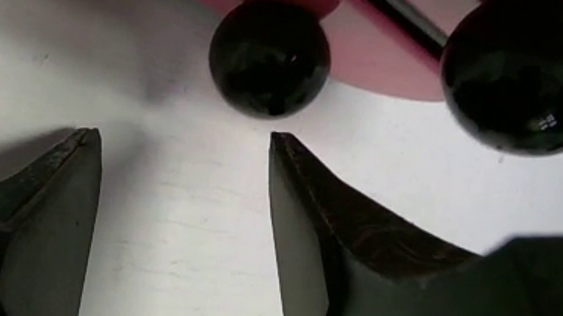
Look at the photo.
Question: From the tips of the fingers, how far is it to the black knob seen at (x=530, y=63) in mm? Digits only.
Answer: 81

